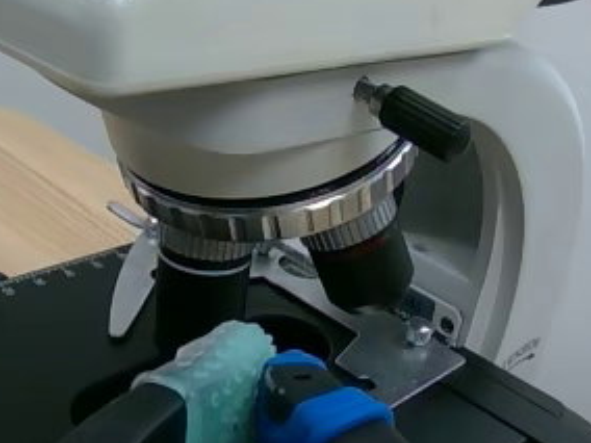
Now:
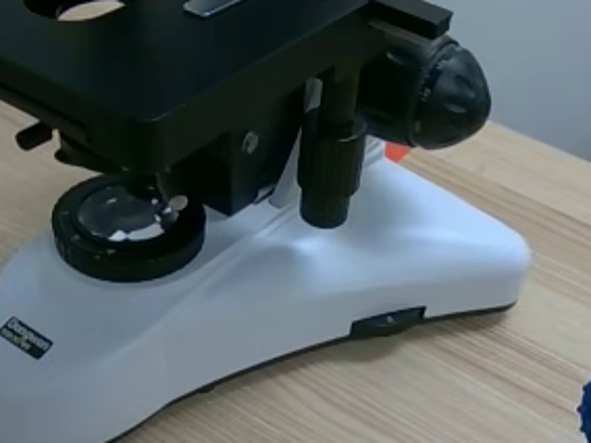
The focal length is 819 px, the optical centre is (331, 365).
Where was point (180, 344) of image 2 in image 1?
out of view
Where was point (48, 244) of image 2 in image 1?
out of view
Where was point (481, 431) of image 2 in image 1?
out of view
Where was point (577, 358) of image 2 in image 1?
out of view
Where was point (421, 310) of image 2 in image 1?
out of view
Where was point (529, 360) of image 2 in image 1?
out of view
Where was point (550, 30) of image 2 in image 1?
out of view
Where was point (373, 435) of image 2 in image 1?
out of view
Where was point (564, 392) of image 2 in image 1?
out of view
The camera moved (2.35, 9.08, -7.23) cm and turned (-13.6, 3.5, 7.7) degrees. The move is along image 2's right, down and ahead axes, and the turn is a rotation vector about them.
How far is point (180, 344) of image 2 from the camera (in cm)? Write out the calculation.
Same point in image 1: out of view, so can't triangulate
Depth by eye ≈ 35.2 cm
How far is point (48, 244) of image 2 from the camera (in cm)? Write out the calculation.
Same point in image 1: out of view, so can't triangulate
Depth by eye ≈ 35.2 cm
